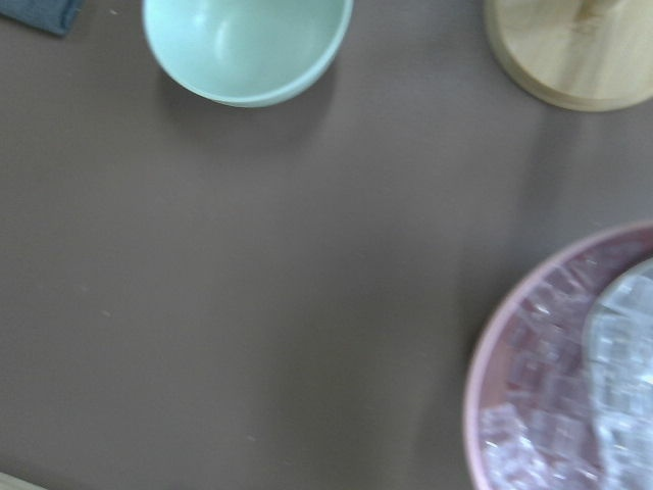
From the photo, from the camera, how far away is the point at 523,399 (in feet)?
0.960

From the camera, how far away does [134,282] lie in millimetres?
357

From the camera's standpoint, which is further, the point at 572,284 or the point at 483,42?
the point at 483,42

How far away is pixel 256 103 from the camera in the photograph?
0.306m

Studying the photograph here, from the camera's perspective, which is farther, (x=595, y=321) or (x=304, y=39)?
(x=304, y=39)

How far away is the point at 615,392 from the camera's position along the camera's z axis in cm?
23.8

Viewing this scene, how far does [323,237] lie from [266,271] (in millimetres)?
49

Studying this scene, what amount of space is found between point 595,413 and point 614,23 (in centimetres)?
25.8

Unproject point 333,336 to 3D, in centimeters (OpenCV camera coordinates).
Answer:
(0.4, 6.7, 34.0)

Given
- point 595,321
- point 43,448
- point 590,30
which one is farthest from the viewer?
point 43,448

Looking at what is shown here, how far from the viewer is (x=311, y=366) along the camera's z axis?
0.341 m

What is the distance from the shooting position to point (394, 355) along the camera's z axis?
0.335 meters

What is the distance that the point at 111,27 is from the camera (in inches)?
14.56

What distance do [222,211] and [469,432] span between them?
224 mm

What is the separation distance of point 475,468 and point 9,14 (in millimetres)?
459

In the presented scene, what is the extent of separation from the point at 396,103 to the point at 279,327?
18.4 cm

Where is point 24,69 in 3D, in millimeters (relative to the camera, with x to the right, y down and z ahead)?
(-242, -139, 375)

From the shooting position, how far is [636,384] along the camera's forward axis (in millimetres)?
237

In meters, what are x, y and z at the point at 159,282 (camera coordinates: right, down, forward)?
(-0.126, 0.029, 0.355)

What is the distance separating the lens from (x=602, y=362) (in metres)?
0.241

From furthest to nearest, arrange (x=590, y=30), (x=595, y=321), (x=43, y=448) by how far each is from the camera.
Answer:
(x=43, y=448) → (x=590, y=30) → (x=595, y=321)

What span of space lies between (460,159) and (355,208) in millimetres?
82

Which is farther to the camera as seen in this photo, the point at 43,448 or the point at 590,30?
the point at 43,448
